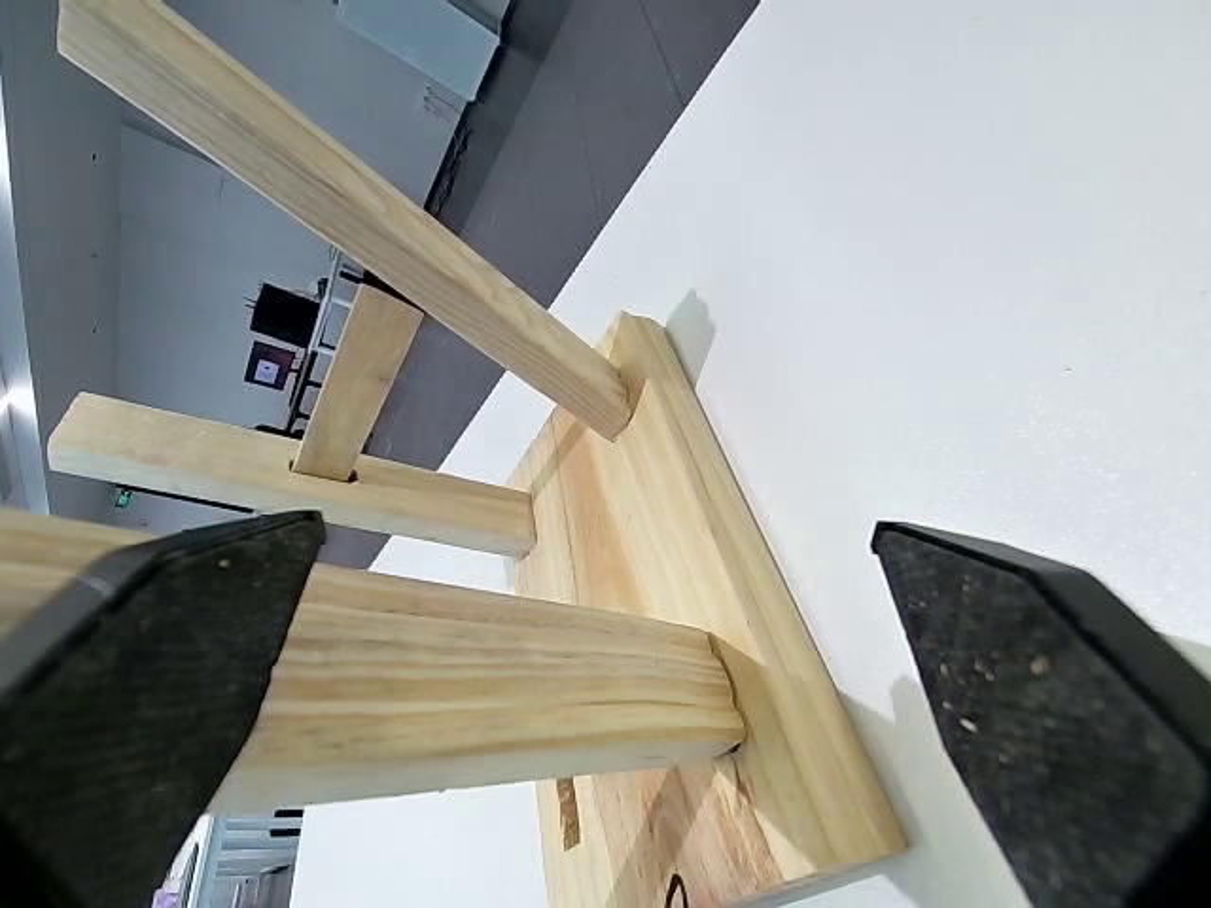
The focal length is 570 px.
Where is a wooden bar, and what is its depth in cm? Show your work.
Location: (343, 212)
Edge pixels: (325, 238), (372, 171)
Size in the image = sqrt((372 - 325)**2 + (238 - 171)**2) = 82 px
Real size ~ 2.8 cm
Distance from the camera = focal length * real size / size in the image = 570 * 2.8 / 82 = 19.5 cm
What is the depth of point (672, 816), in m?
0.167
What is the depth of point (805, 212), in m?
0.227
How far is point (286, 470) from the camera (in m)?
0.234
